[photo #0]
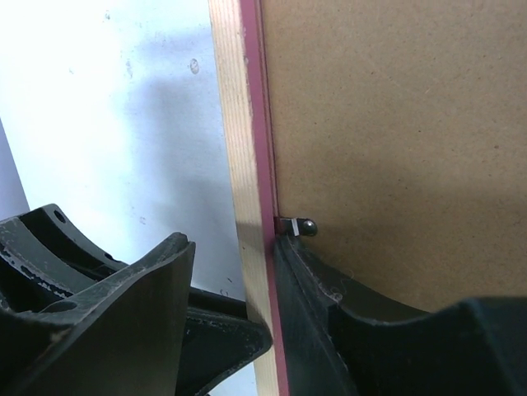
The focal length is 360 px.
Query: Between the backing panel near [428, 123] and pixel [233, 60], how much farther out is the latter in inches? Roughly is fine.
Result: 1 inch
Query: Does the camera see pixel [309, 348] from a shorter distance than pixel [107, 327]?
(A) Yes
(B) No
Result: (B) No
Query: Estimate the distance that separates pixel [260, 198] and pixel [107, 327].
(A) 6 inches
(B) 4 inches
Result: (B) 4 inches
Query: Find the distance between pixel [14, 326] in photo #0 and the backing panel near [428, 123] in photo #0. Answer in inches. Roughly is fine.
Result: 4 inches
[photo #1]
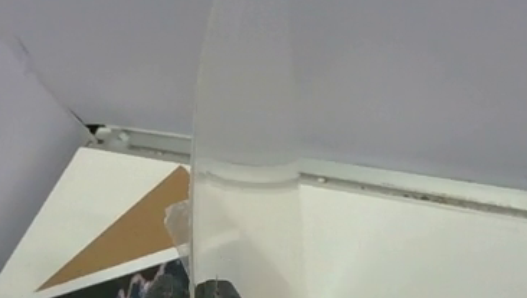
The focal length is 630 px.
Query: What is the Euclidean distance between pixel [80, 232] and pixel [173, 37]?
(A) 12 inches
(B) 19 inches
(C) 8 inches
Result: (A) 12 inches
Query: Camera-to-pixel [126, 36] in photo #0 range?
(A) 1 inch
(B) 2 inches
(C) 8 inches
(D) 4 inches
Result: (C) 8 inches
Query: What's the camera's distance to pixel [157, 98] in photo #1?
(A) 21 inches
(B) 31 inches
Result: (B) 31 inches
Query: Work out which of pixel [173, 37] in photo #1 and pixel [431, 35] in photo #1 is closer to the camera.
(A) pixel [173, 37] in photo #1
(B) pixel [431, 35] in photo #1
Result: (B) pixel [431, 35] in photo #1
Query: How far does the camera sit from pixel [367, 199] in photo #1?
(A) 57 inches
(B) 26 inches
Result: (B) 26 inches
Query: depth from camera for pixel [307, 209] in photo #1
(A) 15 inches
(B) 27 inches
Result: (B) 27 inches
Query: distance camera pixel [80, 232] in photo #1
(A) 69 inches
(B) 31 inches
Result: (B) 31 inches
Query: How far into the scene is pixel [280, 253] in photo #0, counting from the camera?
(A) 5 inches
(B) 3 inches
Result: (A) 5 inches
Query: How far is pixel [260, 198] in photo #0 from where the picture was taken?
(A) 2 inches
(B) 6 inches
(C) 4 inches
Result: (B) 6 inches
